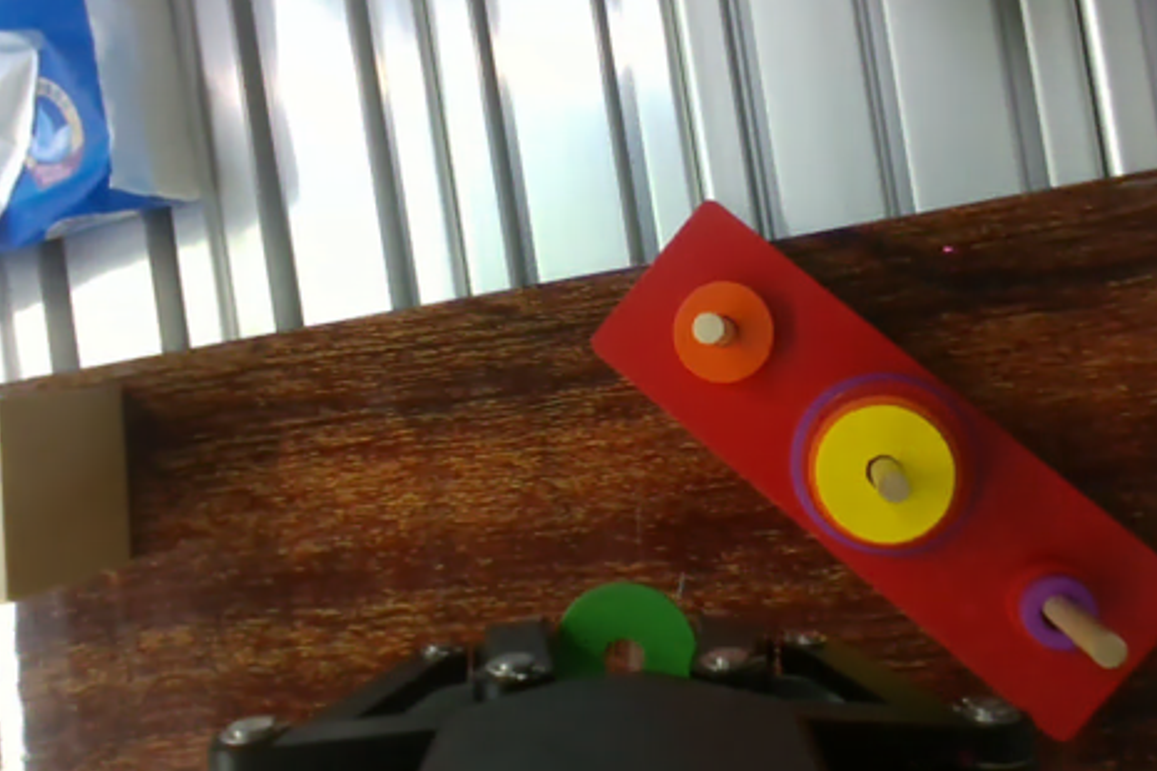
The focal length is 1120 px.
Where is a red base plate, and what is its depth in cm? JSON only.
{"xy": [1028, 528], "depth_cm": 31.8}
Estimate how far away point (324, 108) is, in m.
0.366
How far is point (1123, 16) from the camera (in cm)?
33.1
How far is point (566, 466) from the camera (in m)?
0.349
